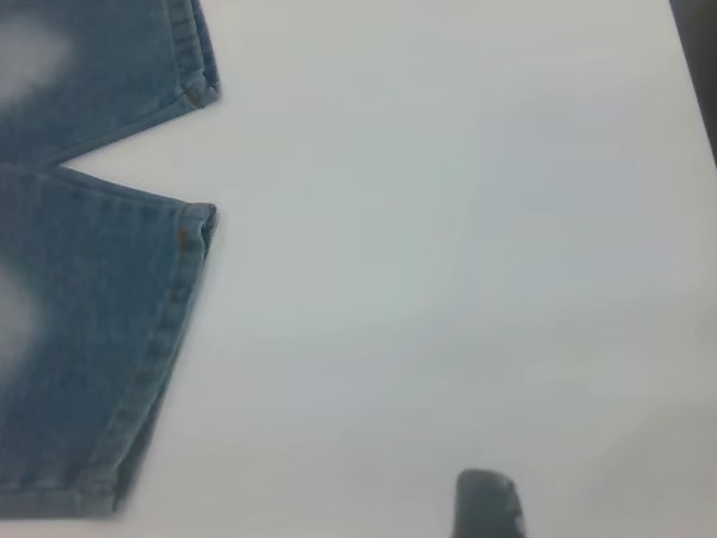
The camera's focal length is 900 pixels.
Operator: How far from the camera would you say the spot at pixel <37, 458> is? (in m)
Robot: 0.447 m or so.
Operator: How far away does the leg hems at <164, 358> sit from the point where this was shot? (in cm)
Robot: The depth is 47.5 cm.
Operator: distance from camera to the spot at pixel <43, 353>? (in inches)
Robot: Its depth is about 19.1 in.
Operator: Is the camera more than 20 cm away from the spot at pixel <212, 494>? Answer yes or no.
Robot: yes
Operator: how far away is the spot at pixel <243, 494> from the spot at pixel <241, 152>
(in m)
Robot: Roughly 0.222 m in a straight line.
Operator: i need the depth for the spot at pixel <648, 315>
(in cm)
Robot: Depth: 46.4 cm.
